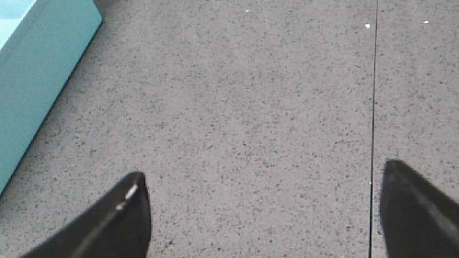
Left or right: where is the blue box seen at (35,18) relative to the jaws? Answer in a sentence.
Relative to the end effector, the blue box falls on the left.
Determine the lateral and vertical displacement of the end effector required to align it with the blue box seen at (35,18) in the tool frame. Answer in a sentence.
In the gripper's own frame, pointing the fingers straight at the blue box seen at (35,18) calls for a shift of 24.3 cm left and 4.1 cm down.
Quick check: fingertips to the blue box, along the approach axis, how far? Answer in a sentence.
Moving straight along its axis, the tool tip reaches the level of the blue box after 37.2 cm.
